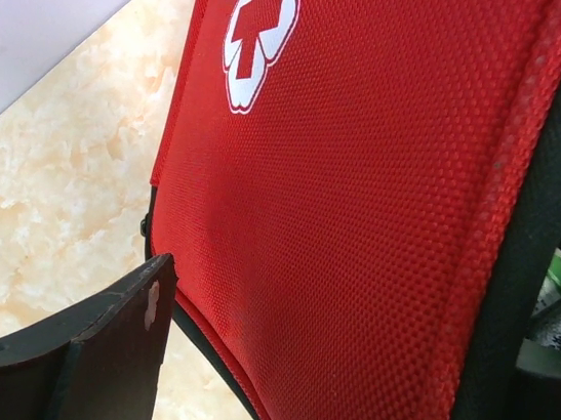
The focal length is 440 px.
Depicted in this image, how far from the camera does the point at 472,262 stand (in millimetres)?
73

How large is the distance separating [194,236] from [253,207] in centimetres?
4.8

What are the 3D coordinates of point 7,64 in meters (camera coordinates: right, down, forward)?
(-0.215, -0.115, 0.340)

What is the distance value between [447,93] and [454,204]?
0.022 m

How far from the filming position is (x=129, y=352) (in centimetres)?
10.2

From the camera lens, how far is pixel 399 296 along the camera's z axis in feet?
0.277

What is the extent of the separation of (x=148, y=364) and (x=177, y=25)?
0.297 meters

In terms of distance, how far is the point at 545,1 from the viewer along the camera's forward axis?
72mm

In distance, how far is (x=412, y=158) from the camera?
0.089 m

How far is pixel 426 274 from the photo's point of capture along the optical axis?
80 mm

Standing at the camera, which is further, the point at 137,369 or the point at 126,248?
the point at 126,248

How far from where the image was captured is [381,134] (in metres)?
0.098

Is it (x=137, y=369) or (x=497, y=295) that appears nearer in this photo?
(x=497, y=295)

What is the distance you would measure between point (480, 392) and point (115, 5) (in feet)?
1.237

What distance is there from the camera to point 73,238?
37.5 cm

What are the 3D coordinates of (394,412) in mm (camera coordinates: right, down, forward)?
(21, 37, 81)

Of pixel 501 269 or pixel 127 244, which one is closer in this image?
pixel 501 269

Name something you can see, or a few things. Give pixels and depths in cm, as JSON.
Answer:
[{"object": "white cross", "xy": [258, 29], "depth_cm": 15.7}]
